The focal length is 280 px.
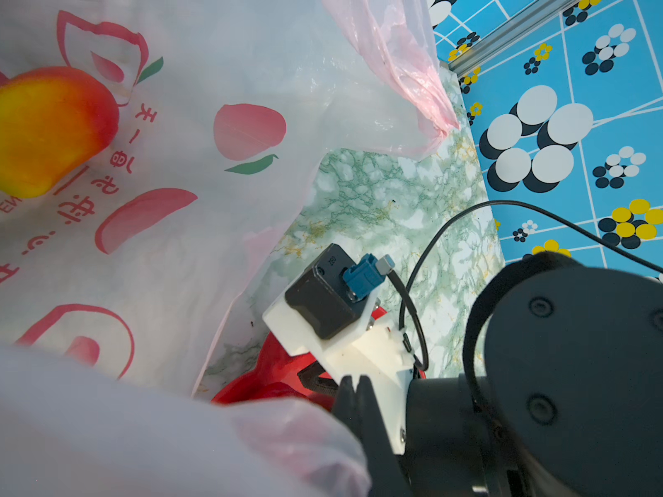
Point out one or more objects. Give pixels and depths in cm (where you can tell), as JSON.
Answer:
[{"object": "plastic bag", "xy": [205, 78]}, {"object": "mango", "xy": [33, 129], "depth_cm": 16.3}]

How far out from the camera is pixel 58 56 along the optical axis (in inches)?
8.00

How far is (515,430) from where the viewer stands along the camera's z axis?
7.2 cm

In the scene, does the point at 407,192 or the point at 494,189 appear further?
the point at 494,189

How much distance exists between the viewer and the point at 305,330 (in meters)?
0.140

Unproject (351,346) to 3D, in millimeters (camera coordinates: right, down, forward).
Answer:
(11, 46, 144)

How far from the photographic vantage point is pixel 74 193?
0.200 metres

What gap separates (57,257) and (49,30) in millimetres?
148

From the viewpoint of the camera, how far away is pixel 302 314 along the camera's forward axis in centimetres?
13.9

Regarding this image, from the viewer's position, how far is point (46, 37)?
7.89 inches

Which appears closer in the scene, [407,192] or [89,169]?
[89,169]

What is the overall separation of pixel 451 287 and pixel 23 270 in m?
0.492

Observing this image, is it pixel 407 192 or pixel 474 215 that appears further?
pixel 474 215

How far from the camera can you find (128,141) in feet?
0.723

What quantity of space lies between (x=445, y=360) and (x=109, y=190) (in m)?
0.452

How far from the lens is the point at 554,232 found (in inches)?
23.49

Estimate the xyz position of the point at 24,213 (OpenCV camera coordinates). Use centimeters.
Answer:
(-18.6, -2.1, 18.6)

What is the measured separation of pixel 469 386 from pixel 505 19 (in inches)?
28.35
